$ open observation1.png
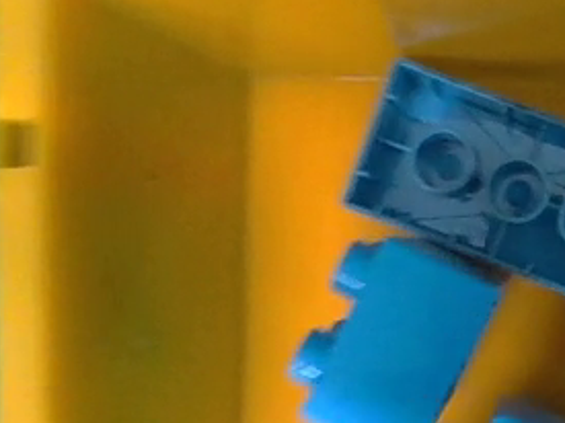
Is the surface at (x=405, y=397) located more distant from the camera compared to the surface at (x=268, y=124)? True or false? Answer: False.
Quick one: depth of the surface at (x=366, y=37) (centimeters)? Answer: ~14.9cm.
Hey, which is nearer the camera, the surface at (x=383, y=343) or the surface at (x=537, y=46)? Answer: The surface at (x=383, y=343).
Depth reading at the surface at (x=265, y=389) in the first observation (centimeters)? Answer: ~19.2cm.
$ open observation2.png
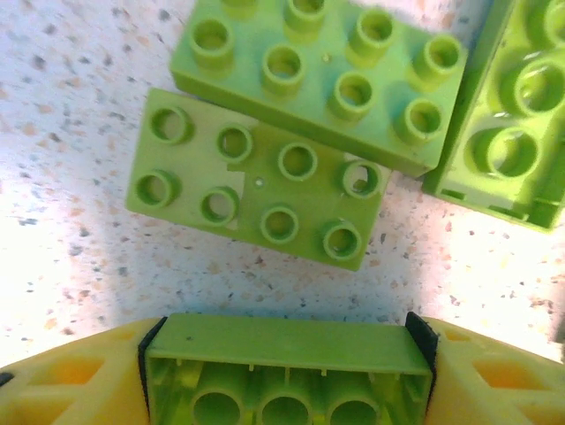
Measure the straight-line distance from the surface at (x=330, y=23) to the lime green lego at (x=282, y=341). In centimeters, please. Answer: ~7.5cm.
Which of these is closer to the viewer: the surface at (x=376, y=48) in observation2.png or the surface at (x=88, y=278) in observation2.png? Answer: The surface at (x=376, y=48) in observation2.png.
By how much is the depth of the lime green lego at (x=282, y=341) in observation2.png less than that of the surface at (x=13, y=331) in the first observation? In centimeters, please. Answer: 4.2cm.
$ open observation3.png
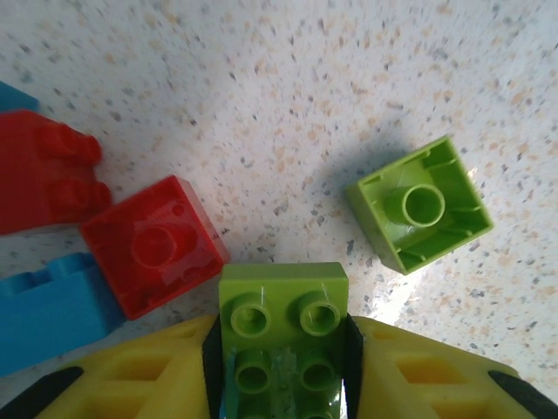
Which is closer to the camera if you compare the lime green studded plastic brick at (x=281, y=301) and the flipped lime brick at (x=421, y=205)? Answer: The lime green studded plastic brick.
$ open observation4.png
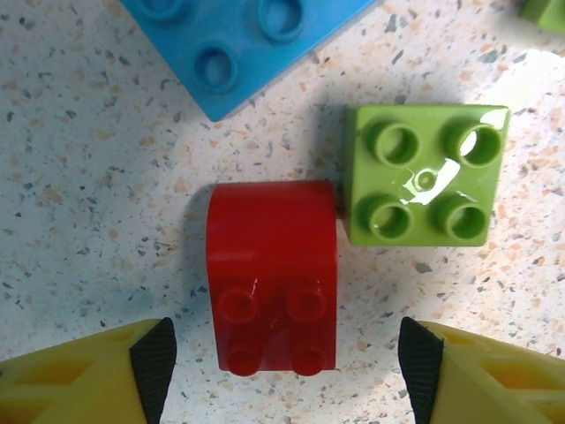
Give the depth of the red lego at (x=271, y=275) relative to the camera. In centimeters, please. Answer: ~8.2cm.
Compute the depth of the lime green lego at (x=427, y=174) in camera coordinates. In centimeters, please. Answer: ~7.5cm.
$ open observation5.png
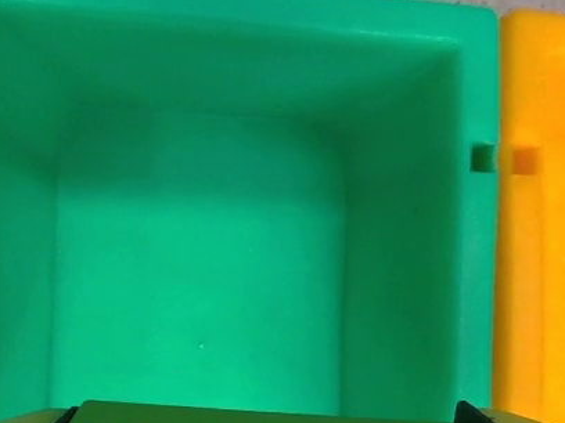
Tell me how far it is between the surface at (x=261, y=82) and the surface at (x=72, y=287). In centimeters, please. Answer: ~9.0cm.
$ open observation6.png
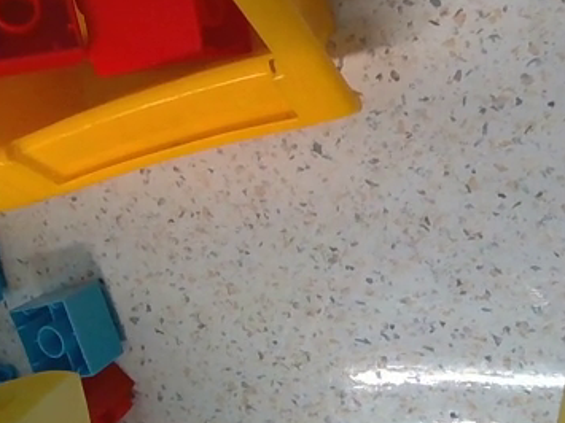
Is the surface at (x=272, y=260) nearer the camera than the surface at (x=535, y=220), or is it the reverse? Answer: The surface at (x=535, y=220).
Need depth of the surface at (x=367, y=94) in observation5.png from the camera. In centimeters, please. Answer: ~15.9cm.
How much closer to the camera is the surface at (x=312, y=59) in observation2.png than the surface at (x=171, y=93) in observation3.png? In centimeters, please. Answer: 4.4cm.
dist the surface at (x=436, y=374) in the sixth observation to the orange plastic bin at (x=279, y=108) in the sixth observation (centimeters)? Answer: ~10.6cm.
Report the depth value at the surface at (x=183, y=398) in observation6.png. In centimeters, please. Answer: ~25.9cm.
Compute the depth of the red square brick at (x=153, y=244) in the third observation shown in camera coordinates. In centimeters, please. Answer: ~10.0cm.
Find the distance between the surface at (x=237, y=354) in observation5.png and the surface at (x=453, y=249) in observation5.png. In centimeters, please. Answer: ~8.9cm.
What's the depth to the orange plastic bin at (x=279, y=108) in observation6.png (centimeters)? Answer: ~16.7cm.
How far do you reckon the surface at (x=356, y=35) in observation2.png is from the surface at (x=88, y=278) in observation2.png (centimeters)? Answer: ~9.8cm.
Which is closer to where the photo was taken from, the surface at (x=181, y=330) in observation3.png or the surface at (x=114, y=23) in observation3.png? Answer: The surface at (x=181, y=330) in observation3.png.
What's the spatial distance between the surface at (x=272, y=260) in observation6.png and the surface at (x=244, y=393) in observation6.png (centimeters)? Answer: ~5.8cm.
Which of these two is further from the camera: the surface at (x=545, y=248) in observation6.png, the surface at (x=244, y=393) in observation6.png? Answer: The surface at (x=244, y=393) in observation6.png.
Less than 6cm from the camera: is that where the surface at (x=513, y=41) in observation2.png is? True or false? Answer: False.
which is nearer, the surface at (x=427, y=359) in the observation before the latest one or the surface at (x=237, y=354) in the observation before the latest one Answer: The surface at (x=427, y=359) in the observation before the latest one.
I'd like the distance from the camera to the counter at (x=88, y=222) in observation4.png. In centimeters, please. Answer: ~10.1cm.
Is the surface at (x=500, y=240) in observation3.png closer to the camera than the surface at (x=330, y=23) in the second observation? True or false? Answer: False.
